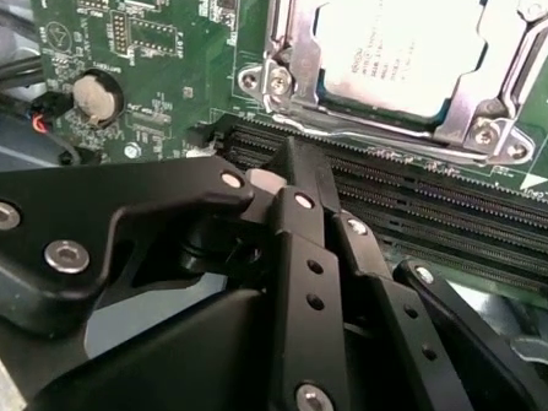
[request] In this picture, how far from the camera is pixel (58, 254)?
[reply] 7.2 cm, roughly.
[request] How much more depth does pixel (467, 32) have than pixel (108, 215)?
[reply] 5.5 cm more distance.
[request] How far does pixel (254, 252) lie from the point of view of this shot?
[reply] Roughly 11.6 cm from the viewpoint.
